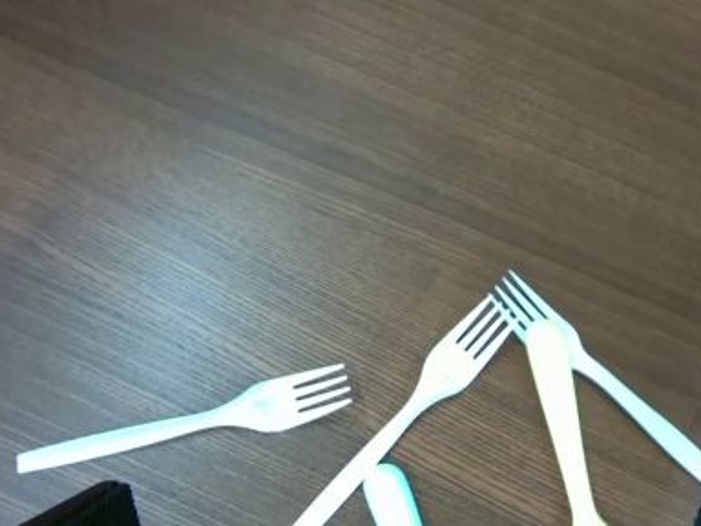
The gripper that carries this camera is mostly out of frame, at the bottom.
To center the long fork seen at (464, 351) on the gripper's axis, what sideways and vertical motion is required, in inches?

In the gripper frame, pointing the fingers straight at the long fork seen at (464, 351) calls for a shift of 0.9in to the right and 3.8in down.

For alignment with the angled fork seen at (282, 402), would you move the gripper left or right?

From what I can see, left.

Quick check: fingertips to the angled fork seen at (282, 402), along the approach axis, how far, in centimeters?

Roughly 18.3cm.

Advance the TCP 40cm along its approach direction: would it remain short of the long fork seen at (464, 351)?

no

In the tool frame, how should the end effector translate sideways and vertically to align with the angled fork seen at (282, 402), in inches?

Aligning the claw with the angled fork seen at (282, 402) in the gripper frame takes 2.9in to the left and 4.4in down.

